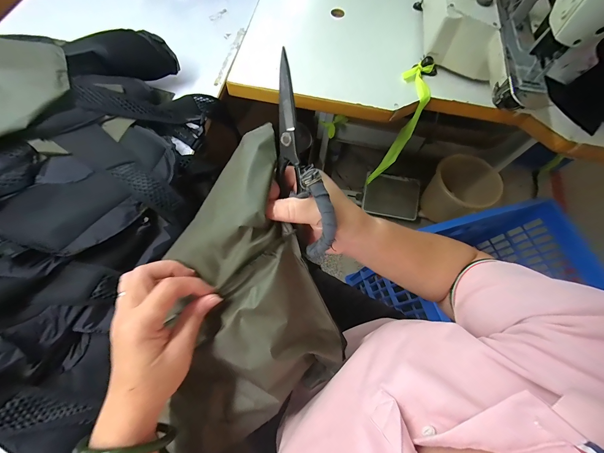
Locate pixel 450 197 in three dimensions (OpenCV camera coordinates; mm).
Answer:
(607, -118, 1064)

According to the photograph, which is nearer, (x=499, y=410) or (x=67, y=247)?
(x=499, y=410)

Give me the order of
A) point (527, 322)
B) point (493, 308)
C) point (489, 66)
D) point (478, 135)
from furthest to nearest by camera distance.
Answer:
point (478, 135), point (489, 66), point (493, 308), point (527, 322)

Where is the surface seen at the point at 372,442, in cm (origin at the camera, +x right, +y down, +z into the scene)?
(6.0, 18.4, 22.1)

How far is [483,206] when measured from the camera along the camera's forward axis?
1.223m

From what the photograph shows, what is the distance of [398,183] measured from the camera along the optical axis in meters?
1.176

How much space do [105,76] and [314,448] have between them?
0.688 meters

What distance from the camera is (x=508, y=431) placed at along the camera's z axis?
0.501 feet

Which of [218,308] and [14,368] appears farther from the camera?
[14,368]

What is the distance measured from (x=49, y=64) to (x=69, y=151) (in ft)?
0.488

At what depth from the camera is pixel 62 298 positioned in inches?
15.32

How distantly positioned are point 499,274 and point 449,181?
108.5 centimetres

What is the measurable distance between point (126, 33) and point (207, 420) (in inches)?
26.69

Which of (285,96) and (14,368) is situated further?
(14,368)

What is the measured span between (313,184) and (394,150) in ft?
2.033

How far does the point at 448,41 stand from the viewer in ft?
1.923

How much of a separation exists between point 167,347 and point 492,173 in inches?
51.31

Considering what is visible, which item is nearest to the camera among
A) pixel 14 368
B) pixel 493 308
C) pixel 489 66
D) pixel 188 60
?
pixel 493 308

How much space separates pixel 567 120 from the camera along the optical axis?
607mm

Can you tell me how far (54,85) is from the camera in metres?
0.433

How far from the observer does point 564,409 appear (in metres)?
0.139

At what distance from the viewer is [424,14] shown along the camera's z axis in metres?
0.673

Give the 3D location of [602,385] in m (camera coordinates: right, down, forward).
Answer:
(0.185, 0.098, 0.160)
